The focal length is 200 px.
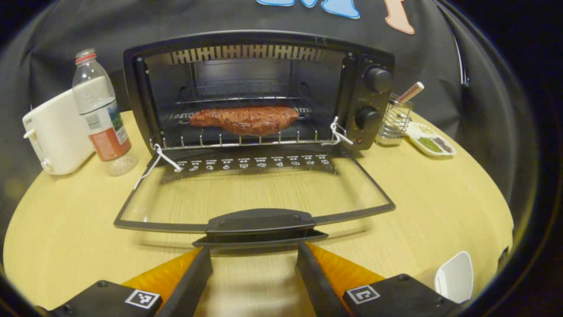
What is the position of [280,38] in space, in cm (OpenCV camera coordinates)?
(0.6, -14.9, 17.1)

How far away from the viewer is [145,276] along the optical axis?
72 mm

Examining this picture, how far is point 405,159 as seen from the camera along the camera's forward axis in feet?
1.087

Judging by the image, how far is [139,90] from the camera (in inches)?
6.95

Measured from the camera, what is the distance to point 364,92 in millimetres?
230

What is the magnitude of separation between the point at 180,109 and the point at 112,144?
0.145 metres

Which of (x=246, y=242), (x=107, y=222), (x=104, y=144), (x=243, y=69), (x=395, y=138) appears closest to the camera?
(x=246, y=242)

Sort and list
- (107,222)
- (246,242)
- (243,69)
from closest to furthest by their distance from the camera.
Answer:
(246,242) < (107,222) < (243,69)

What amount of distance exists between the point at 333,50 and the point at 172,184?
11.51 inches

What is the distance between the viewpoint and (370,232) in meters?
0.192

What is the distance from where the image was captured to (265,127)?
20.5cm

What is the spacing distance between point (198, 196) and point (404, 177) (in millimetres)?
330

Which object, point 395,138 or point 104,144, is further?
point 395,138

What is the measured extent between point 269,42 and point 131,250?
300 mm

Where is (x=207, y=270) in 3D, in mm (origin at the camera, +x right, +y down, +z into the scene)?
(-53, 98, 116)

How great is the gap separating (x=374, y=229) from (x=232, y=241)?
0.536ft

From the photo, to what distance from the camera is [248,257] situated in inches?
6.19

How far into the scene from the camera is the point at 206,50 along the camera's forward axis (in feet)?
0.545

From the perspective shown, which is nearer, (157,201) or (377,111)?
(157,201)

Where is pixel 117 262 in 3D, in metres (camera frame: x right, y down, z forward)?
(-0.168, 0.128, 0.117)

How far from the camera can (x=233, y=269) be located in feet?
0.471

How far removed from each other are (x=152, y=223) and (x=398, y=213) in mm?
289

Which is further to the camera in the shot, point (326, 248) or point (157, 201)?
point (157, 201)
